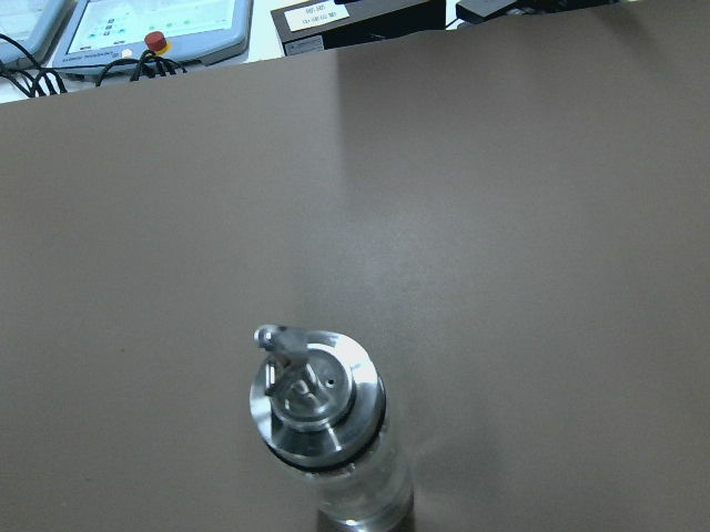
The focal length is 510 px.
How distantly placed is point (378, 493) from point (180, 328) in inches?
8.90

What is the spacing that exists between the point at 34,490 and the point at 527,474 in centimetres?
32.8

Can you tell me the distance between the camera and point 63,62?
755mm

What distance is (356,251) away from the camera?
42.5 centimetres

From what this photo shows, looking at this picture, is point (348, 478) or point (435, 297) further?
point (435, 297)

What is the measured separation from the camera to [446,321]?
1.250 feet

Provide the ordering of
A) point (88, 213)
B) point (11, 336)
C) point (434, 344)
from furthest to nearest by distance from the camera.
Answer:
point (88, 213) > point (11, 336) > point (434, 344)

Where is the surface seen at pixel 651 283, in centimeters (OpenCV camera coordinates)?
(21.8, 1.4, 37.9)

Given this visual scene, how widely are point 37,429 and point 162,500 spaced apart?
0.117m

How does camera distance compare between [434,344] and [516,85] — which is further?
[516,85]

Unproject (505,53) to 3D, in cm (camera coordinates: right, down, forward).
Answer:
(15.6, -22.1, 53.8)

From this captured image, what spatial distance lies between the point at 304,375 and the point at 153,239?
32.7 cm

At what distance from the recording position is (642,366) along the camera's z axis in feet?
1.135

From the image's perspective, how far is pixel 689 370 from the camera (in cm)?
34.1

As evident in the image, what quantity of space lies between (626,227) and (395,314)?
0.646 ft

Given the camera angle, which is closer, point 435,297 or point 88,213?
point 435,297

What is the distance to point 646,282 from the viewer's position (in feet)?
1.246

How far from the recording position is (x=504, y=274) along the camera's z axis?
397 millimetres

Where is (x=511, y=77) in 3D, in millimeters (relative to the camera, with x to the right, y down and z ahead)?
(157, -189, 518)

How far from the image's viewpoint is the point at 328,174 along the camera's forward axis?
18.70 inches

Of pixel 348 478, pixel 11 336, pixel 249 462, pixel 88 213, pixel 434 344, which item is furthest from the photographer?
pixel 88 213

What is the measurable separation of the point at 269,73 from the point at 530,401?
432mm

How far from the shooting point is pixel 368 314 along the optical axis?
392mm
